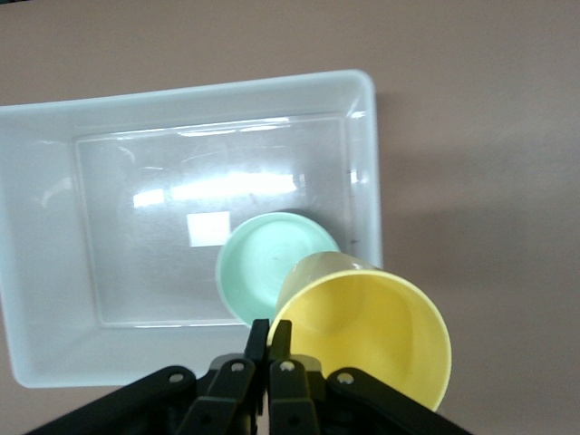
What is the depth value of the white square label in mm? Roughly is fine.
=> The depth is 377 mm.
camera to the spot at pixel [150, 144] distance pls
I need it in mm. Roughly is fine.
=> 370 mm, roughly.
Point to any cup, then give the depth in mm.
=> [363, 327], 220 mm
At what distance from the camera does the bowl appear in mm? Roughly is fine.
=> I'd estimate 373 mm.
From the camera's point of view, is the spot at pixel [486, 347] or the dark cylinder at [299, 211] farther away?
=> I can't see the dark cylinder here.
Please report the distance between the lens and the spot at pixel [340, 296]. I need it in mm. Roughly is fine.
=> Estimated at 230 mm.
